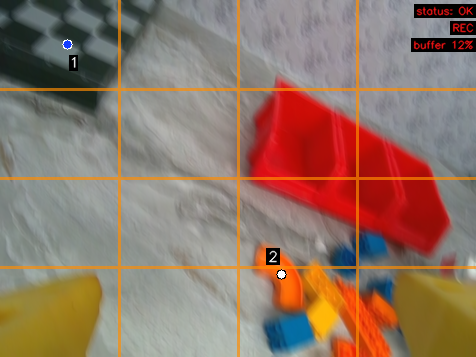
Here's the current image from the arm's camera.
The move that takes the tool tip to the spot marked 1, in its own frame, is 22 cm left, 7 cm up and 32 cm forward.
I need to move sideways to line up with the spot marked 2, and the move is 5 cm right.
